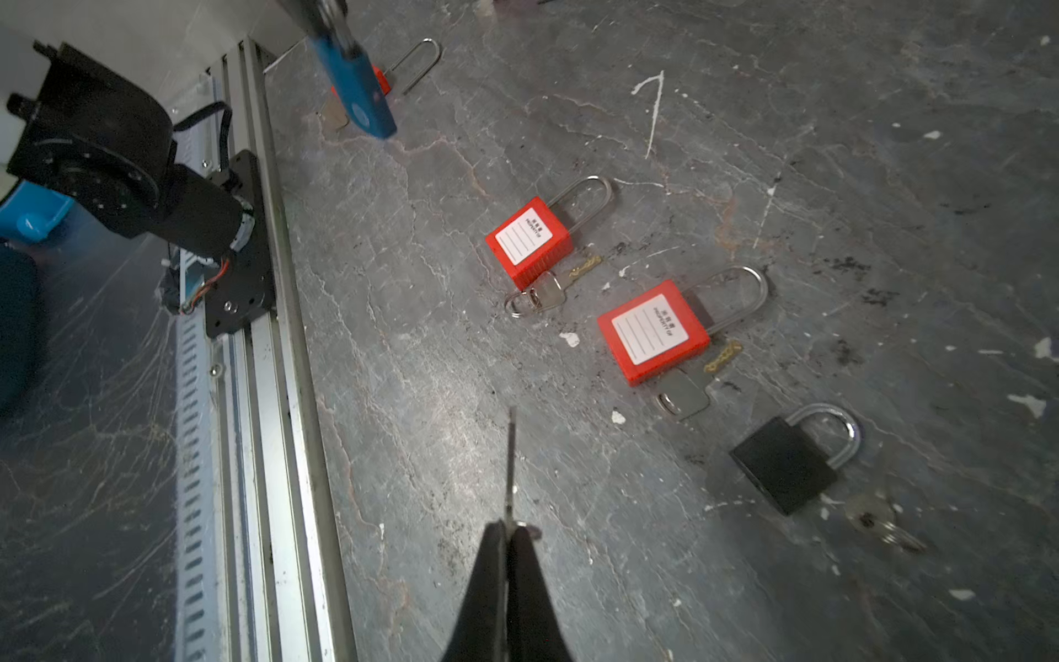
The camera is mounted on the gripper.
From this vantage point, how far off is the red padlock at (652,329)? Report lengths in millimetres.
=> 198
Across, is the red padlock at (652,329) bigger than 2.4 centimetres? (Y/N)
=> Y
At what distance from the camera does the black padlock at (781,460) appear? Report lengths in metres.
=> 0.171
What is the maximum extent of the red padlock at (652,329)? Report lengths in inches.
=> 3.6
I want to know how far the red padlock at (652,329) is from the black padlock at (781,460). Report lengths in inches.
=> 3.1
